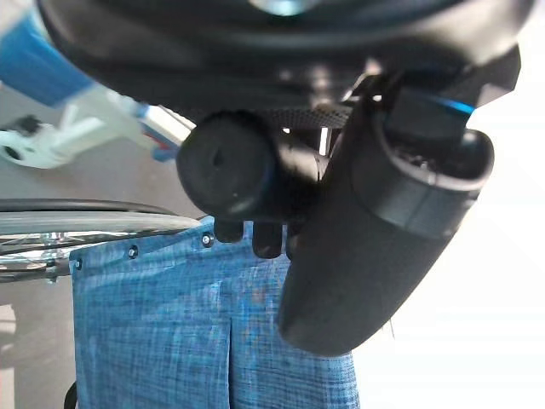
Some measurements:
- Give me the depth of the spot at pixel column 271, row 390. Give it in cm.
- Roughly 18.9 centimetres.
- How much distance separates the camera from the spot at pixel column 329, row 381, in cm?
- 17.2 centimetres from the camera.
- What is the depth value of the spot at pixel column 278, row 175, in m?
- About 0.070 metres from the camera.
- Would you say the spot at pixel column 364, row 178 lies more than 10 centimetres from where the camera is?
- no
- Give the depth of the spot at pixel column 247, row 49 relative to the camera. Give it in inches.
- Its depth is about 1.7 inches.
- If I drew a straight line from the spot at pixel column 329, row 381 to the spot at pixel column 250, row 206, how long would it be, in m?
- roughly 0.157 metres
